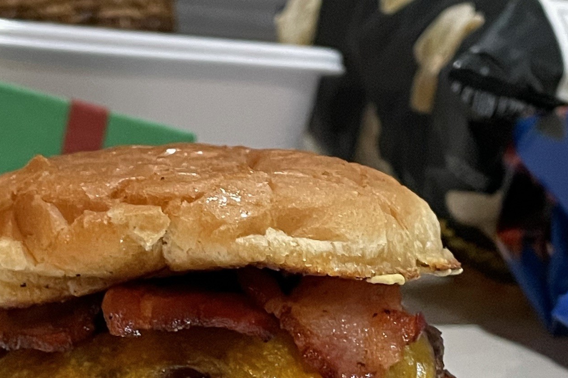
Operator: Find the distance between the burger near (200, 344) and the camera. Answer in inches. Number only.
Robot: 11.4
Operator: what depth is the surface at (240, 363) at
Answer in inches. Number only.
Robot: 11.2
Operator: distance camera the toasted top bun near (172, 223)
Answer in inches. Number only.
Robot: 10.7
